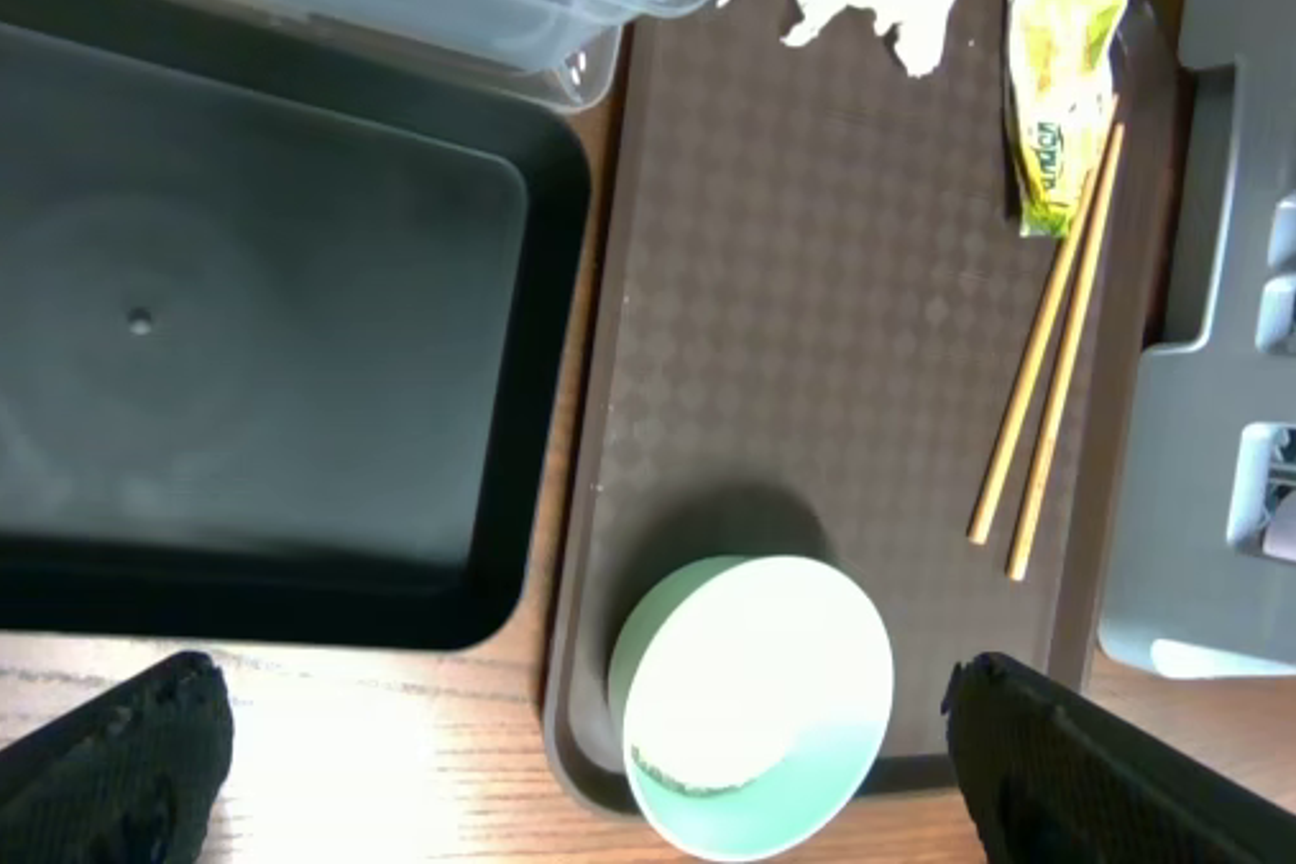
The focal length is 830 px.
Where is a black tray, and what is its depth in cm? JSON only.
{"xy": [175, 249], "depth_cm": 27.4}
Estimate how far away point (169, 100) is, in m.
0.270
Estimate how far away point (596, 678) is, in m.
0.338
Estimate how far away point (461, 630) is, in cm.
28.9
